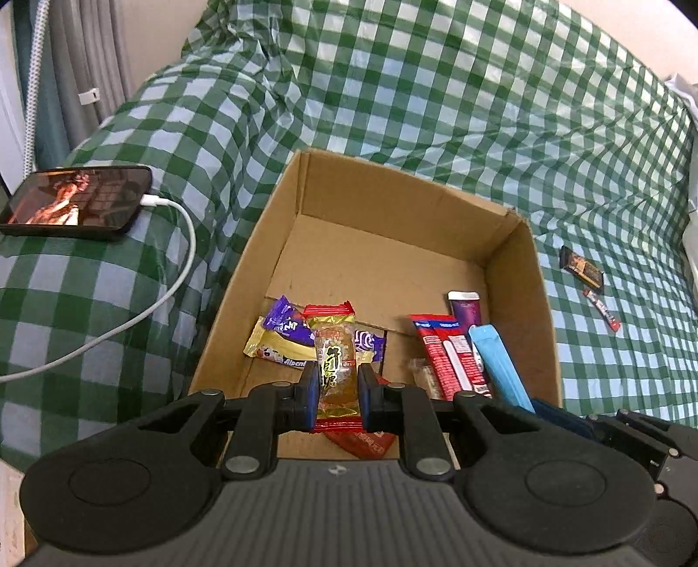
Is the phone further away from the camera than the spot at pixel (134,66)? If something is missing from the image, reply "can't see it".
nope
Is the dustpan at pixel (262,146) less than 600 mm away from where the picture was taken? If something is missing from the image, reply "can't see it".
can't see it
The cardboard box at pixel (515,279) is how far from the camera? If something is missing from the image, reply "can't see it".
335 mm
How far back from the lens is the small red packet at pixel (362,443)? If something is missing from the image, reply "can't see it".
265 mm
